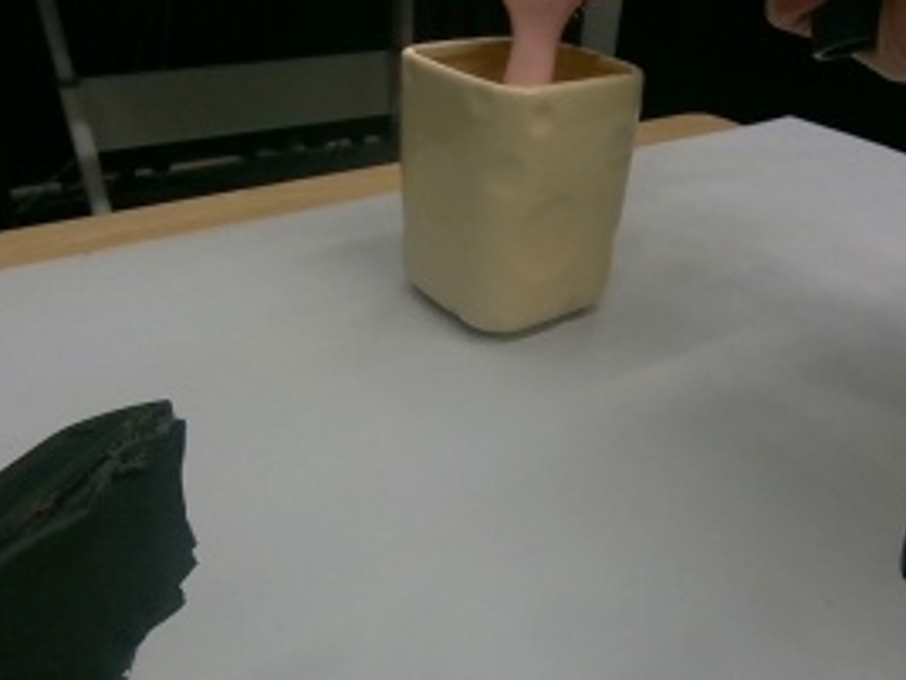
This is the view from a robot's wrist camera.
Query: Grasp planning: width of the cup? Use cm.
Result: approx. 9.8 centimeters
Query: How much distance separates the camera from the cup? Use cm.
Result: approx. 28.2 centimeters
